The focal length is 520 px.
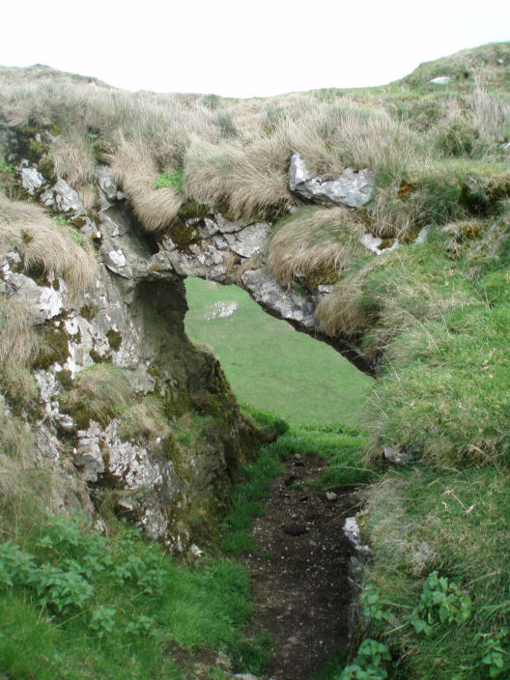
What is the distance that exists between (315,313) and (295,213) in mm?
1597

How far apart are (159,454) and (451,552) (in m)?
4.03

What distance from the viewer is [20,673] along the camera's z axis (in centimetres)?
319

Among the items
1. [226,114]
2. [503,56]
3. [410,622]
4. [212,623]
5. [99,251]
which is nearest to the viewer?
[410,622]

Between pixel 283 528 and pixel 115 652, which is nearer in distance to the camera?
pixel 115 652

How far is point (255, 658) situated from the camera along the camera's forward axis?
16.2 ft

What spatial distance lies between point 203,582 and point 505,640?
3588 millimetres

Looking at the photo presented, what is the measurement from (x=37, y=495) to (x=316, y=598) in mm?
3483

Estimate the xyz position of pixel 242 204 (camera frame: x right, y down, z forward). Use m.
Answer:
(-0.18, -1.97, 7.51)

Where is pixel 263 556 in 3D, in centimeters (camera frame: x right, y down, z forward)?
(11, 295, 702)

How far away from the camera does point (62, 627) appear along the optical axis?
148 inches

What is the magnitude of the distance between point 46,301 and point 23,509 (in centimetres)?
254

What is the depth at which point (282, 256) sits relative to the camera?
6926mm

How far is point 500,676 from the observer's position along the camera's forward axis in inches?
114

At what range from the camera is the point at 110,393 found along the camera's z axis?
6.19 meters

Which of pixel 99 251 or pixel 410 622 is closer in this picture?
pixel 410 622

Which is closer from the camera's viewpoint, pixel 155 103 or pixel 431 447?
pixel 431 447

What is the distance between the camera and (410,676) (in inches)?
128

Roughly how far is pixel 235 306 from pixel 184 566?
63.5 feet

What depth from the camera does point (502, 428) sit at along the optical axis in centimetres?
387

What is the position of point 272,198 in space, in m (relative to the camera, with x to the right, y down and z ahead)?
(0.26, -2.03, 7.41)

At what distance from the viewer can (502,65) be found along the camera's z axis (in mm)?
15359

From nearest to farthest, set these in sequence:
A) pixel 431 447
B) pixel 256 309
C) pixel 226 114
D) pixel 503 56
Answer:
1. pixel 431 447
2. pixel 226 114
3. pixel 503 56
4. pixel 256 309
